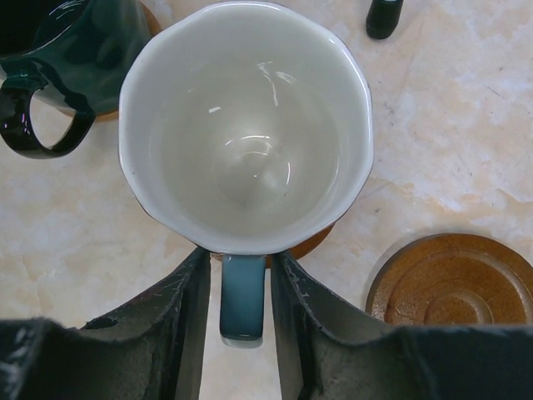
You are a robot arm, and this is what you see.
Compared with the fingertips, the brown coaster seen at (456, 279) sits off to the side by 5.1 inches to the right.
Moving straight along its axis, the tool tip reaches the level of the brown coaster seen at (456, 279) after 0.9 inches.
